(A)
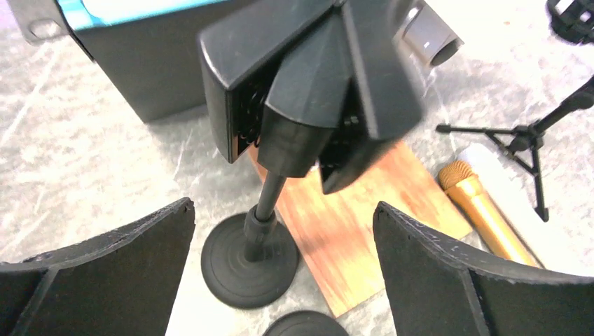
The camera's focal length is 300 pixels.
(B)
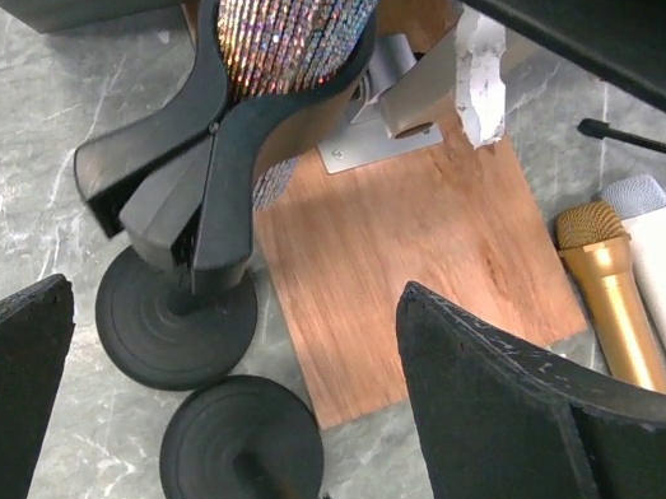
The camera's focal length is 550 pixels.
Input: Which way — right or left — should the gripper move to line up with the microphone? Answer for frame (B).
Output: Right.
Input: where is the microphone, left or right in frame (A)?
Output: Right.
